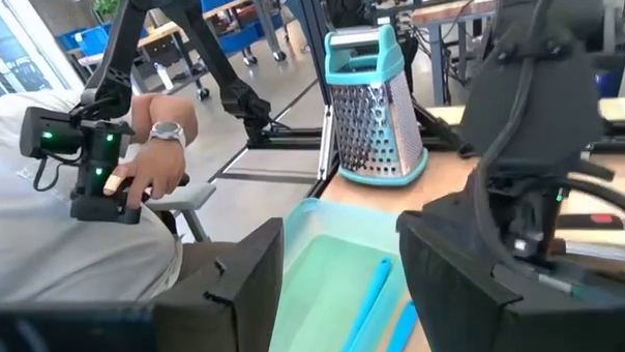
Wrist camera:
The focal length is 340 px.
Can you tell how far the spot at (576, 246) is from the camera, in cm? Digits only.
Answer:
38.3
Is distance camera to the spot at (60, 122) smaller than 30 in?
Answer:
yes
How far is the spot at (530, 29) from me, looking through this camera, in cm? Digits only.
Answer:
17.5
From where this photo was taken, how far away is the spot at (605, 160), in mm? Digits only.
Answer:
495
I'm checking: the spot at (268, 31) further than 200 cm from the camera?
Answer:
yes
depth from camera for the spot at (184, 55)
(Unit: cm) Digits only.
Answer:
407.1
